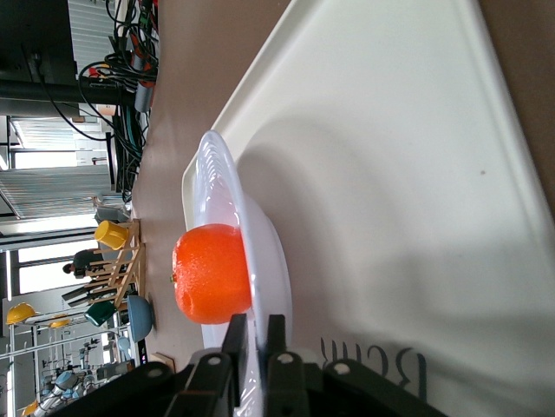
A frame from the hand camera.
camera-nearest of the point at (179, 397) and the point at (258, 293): the point at (179, 397)
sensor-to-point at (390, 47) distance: 138 mm
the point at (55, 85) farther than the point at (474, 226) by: 677 mm
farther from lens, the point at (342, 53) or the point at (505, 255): the point at (342, 53)
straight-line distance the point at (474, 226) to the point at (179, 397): 107 mm
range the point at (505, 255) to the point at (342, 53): 116 mm
